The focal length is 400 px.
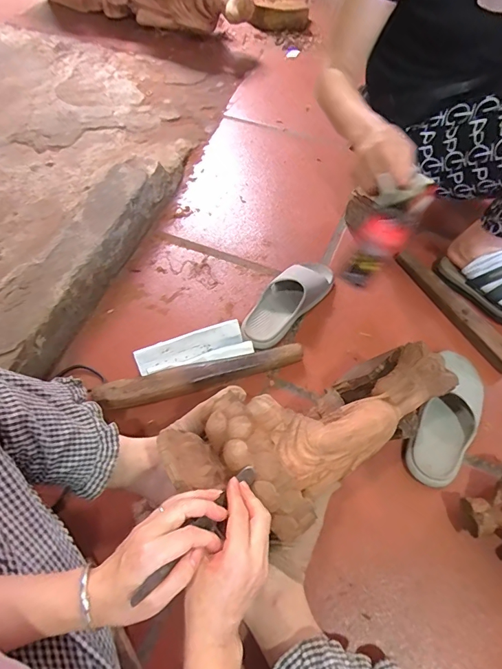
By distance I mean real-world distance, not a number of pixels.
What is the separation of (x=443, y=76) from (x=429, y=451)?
0.66m

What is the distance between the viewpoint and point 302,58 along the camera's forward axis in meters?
1.51

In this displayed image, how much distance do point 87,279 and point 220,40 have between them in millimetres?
1438

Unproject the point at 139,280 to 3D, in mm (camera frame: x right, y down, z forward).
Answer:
(-250, -122, 888)

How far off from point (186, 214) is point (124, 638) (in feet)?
2.81

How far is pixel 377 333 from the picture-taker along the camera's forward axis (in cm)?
84.2

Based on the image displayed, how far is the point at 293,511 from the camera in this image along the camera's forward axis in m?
0.47

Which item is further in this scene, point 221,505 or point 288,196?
point 288,196

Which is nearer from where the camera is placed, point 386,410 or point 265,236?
point 386,410

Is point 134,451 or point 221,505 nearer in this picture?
point 221,505

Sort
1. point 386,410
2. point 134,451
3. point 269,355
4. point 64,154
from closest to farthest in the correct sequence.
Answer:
point 386,410 → point 134,451 → point 269,355 → point 64,154

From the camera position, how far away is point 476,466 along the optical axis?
0.68 metres

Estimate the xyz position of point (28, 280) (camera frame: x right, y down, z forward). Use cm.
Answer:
(-43.0, -10.4, 76.4)

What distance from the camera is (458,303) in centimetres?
82.6

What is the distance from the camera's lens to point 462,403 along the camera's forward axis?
70.2 cm

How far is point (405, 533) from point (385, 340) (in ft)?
1.21

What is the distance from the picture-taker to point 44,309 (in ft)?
2.37

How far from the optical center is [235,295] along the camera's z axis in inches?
34.17

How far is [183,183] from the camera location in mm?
1086

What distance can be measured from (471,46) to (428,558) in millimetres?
842

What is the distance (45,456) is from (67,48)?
161.4 centimetres

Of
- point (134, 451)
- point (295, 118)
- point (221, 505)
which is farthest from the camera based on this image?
point (295, 118)

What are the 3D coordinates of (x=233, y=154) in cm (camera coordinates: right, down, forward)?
(-5.0, -51.8, 113.5)
